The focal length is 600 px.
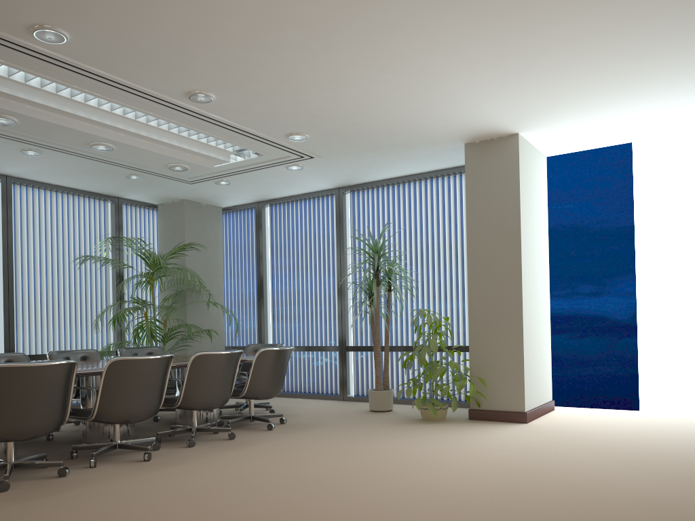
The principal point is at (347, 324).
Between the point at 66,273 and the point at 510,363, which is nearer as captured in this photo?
the point at 510,363

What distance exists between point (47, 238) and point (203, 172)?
7.80ft

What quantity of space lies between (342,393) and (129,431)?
11.2 ft

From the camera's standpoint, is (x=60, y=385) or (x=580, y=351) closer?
(x=60, y=385)

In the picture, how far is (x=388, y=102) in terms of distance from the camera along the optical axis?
17.5 ft

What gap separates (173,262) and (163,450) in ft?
15.0

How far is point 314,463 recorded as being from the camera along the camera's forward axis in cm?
461

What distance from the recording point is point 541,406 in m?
6.72

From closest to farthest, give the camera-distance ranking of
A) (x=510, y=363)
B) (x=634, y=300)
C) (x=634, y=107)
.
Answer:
(x=634, y=107) < (x=510, y=363) < (x=634, y=300)

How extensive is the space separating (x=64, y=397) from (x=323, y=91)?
3.19m

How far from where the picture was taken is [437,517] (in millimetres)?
3241

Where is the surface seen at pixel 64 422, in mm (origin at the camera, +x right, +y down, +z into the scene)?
(-2114, 739, 4475)

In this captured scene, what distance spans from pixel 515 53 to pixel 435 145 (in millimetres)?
2234

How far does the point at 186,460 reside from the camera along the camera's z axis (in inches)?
189

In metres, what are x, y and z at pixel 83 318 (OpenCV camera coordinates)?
(-3.73, -0.08, 8.44)

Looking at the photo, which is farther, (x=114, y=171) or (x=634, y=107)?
(x=114, y=171)

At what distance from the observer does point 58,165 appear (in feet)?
23.3

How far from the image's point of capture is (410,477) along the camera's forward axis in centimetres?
413

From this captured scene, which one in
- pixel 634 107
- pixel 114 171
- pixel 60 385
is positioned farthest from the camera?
pixel 114 171

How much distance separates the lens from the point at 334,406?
7.99m

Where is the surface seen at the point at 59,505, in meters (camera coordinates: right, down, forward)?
(-1.75, 1.10, 3.64)

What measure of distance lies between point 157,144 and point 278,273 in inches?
139

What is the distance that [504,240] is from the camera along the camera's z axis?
6362 mm
